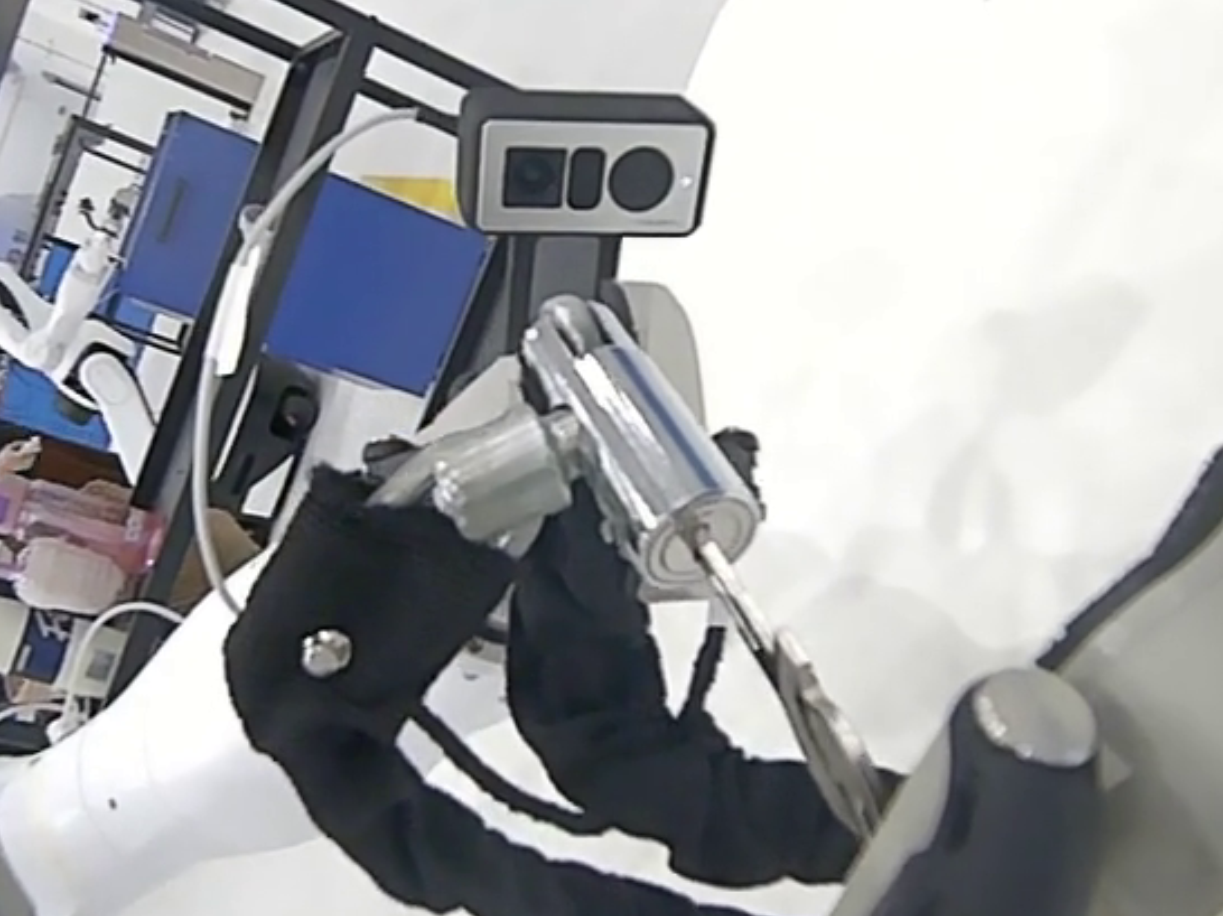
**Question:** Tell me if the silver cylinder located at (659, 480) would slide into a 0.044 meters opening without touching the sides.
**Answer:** Yes

